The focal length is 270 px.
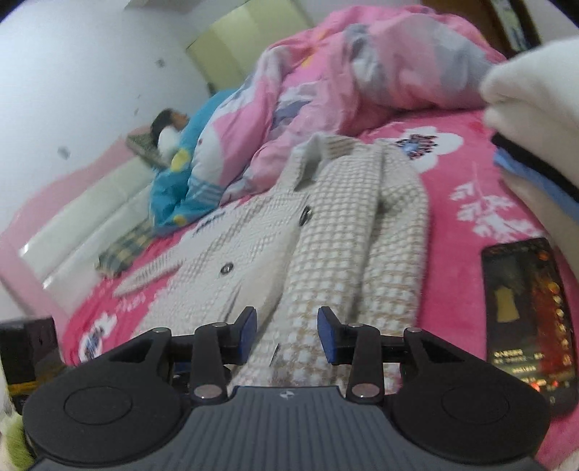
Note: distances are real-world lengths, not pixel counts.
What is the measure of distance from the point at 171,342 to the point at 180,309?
37.0 centimetres

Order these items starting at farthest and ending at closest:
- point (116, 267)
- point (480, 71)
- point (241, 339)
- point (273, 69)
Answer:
point (116, 267), point (273, 69), point (480, 71), point (241, 339)

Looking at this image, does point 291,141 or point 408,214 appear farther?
point 291,141

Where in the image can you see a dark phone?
(528, 312)

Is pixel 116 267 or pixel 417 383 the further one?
pixel 116 267

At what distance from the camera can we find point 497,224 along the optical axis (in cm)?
21.6

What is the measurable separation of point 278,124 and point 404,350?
81.7cm

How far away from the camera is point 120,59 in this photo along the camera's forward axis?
1.26m

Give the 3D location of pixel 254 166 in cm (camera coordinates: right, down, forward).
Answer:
(-9.5, -23.7, 73.3)

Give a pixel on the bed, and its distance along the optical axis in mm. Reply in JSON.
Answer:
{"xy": [452, 232], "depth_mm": 247}

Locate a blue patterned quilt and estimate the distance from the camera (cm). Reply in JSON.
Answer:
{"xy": [188, 181], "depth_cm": 85.4}

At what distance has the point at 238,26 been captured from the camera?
160.5 centimetres

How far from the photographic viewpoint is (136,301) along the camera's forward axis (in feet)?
1.94

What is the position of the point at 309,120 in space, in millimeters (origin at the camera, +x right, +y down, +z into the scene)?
(56, -350, 672)

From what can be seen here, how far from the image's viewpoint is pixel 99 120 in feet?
3.76

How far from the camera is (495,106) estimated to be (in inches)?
7.69

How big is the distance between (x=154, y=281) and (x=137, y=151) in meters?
1.00

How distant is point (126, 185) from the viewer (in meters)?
1.20

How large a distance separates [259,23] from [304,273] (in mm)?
2280

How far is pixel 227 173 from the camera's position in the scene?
79.7 cm
